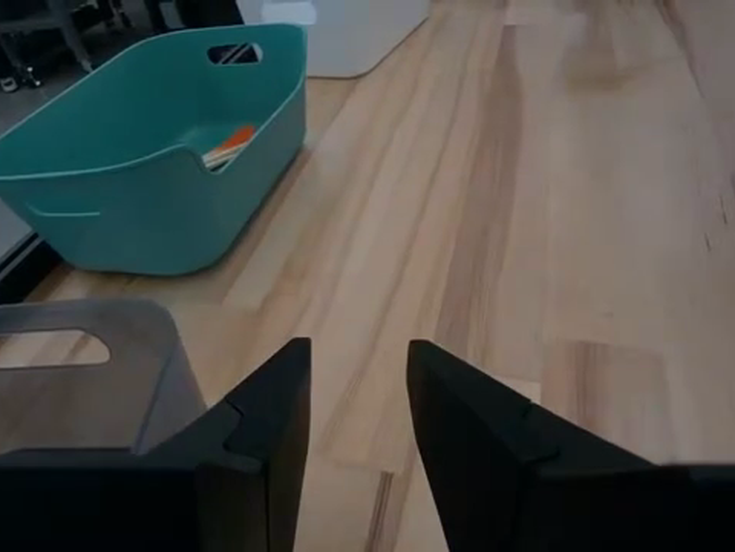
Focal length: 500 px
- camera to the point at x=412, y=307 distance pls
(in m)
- around 0.25 m
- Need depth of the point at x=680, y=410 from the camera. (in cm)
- around 19 cm
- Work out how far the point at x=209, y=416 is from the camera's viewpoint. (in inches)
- around 3 in
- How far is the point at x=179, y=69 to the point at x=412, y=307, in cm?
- around 28 cm
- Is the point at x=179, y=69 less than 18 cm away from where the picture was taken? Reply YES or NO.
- NO
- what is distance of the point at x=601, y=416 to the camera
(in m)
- around 0.19 m
